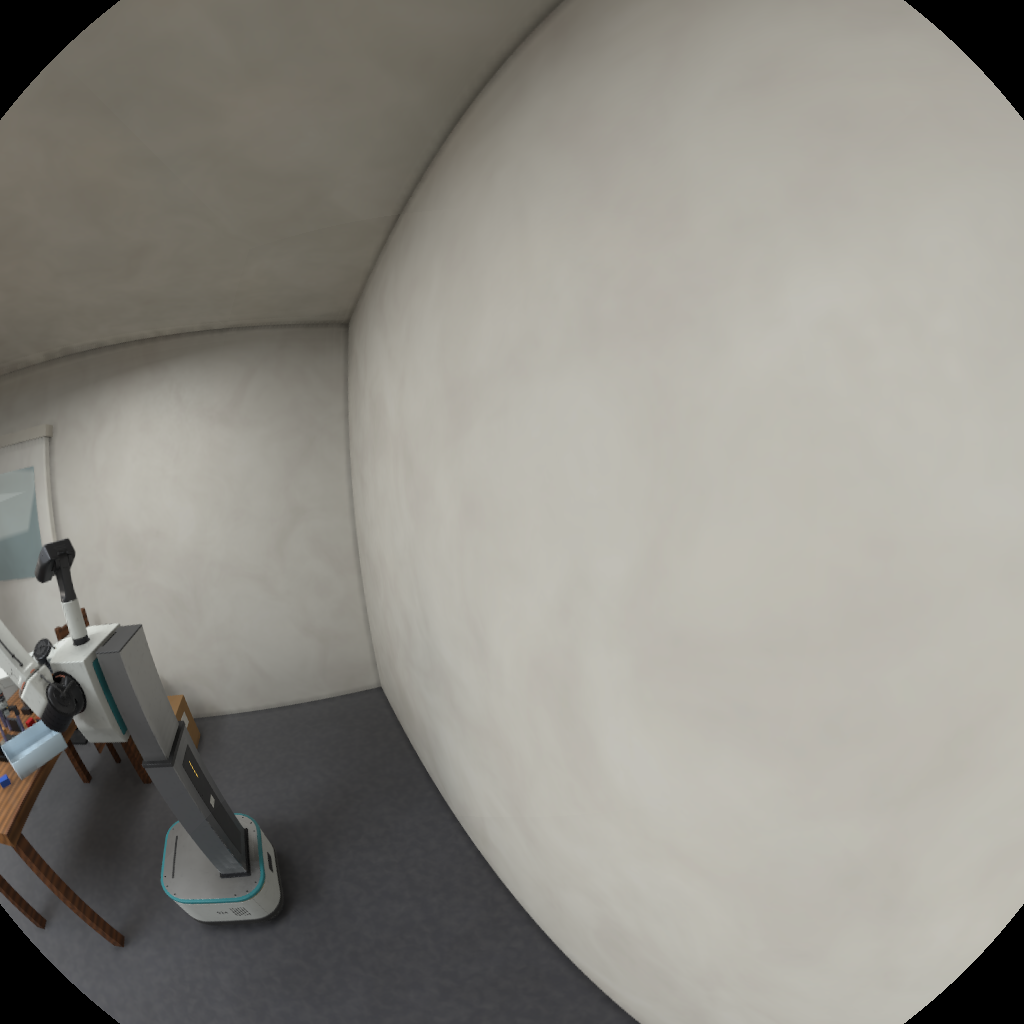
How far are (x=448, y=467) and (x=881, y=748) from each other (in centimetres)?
94.9

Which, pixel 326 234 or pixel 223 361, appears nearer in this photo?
pixel 326 234

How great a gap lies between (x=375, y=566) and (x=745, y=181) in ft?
6.955

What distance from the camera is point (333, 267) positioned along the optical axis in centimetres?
152.4

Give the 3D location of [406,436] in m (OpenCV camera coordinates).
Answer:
(-0.346, -0.248, 1.227)

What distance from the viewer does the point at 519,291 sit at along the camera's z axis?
0.595 metres

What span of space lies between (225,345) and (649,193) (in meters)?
2.674

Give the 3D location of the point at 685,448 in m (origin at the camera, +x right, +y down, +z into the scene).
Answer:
(0.182, -0.067, 0.377)

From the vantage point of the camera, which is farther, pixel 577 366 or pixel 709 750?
pixel 577 366

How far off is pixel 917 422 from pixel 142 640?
1.642m

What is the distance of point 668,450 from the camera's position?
39.7 centimetres

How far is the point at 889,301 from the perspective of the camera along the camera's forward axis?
0.167 m

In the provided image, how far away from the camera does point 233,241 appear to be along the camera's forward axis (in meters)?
1.050

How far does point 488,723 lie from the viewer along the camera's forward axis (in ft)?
3.030

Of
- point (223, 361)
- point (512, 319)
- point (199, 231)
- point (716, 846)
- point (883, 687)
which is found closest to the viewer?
point (883, 687)

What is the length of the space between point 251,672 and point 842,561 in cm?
307.5

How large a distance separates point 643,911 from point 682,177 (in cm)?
116.5

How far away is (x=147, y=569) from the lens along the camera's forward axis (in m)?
1.746

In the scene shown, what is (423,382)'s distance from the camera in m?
1.041

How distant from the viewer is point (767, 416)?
29.1cm

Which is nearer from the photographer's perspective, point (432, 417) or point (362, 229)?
point (432, 417)

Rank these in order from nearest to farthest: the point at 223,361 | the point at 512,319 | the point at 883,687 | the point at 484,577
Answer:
the point at 883,687 < the point at 512,319 < the point at 484,577 < the point at 223,361

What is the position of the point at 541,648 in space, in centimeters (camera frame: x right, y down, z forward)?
(5.3, 24.3, 66.2)
